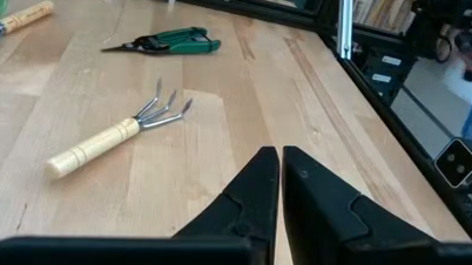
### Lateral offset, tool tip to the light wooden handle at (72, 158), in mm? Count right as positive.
-138

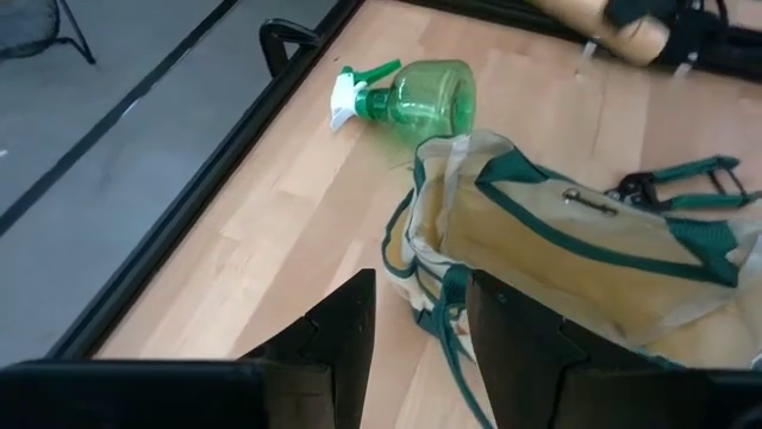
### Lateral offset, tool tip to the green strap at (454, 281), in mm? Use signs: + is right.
20

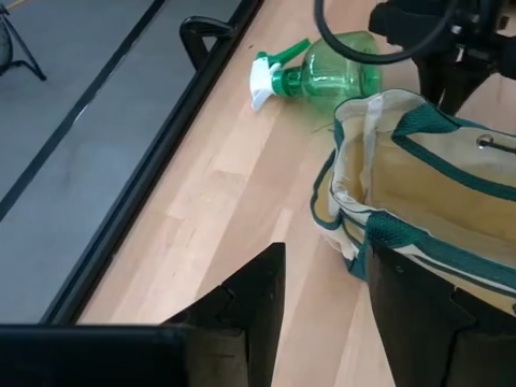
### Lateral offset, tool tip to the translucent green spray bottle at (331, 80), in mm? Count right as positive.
27

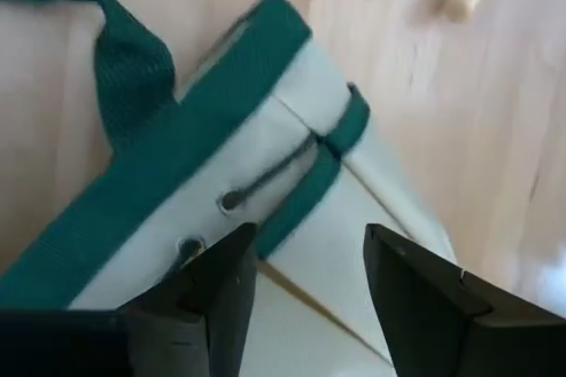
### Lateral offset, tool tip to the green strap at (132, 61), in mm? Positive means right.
-65

